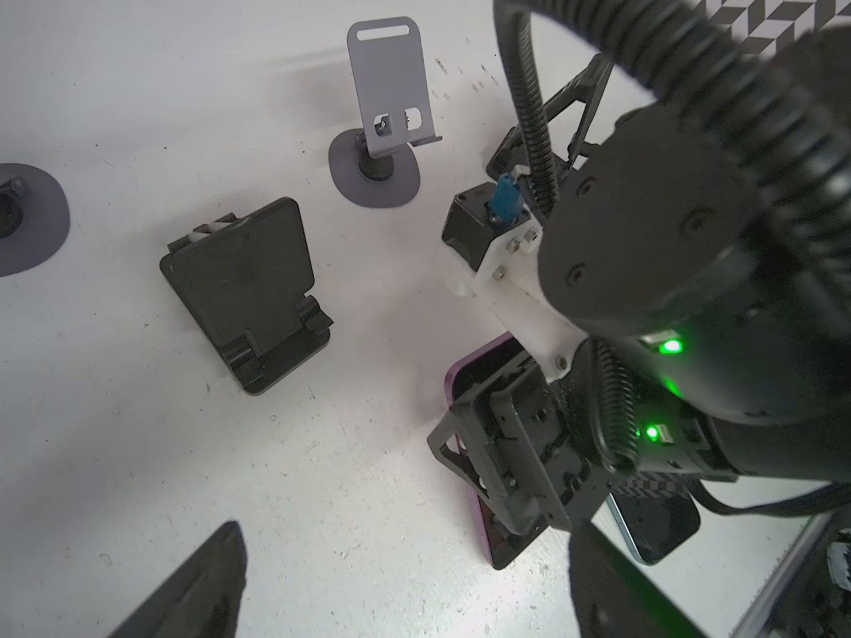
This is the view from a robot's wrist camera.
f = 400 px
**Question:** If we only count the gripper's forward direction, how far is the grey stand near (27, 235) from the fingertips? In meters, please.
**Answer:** Ignoring sideways offset, the grey stand near (27, 235) is ahead of the fingertips along the approach axis by 0.208 m.

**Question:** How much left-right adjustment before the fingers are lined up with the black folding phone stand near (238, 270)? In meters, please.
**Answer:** The lateral shift required before the jaws line up with the black folding phone stand near (238, 270) is 0.084 m left.

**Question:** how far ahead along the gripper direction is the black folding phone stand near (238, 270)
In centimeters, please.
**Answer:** Looking down the gripper's axis, the fingertips are behind the black folding phone stand near (238, 270) by 14.0 cm.

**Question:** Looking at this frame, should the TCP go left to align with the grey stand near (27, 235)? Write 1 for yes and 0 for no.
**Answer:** 1

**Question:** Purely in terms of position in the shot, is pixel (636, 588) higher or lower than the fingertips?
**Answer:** In the shot, pixel (636, 588) appears lower than the fingertips.

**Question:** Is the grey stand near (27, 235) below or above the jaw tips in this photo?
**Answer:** In the photo, the grey stand near (27, 235) is above the jaw tips.

